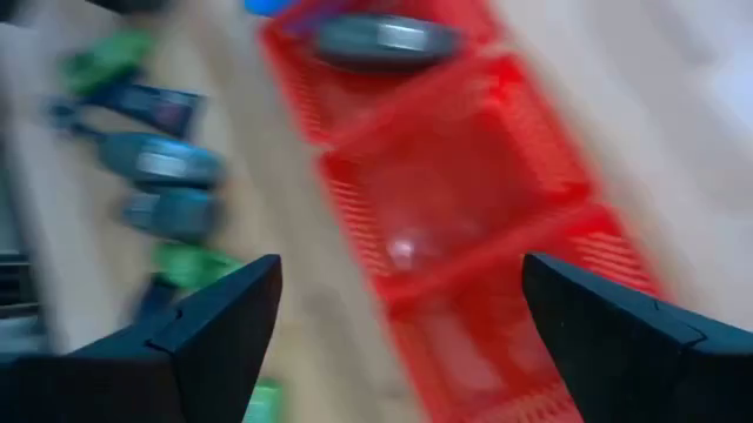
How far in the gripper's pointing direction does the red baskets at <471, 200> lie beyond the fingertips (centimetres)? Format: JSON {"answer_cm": 18.2}
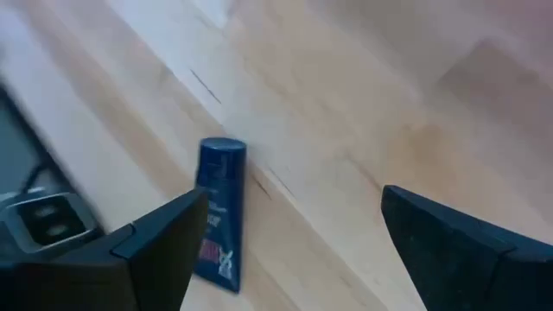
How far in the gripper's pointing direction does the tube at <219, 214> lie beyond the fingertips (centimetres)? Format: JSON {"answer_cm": 5.4}
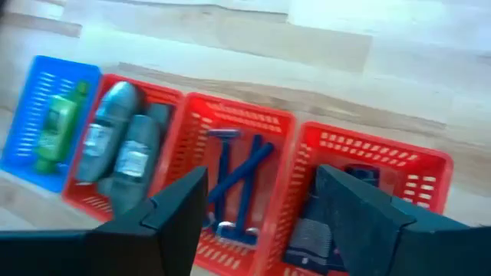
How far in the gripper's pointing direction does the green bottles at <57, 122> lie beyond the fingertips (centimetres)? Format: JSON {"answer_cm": 19.7}
